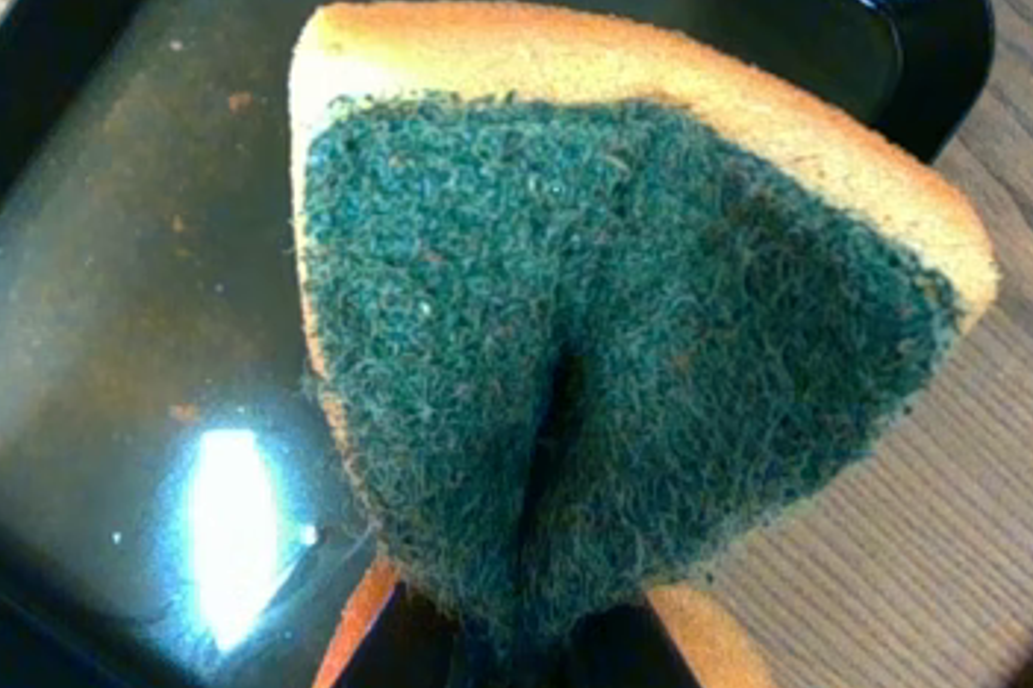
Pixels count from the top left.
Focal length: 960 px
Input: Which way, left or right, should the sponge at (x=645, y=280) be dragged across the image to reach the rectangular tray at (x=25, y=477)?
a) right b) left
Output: b)
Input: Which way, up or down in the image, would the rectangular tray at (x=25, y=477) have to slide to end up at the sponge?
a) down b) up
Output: b)
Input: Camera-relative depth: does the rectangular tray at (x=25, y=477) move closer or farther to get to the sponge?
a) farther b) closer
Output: b)
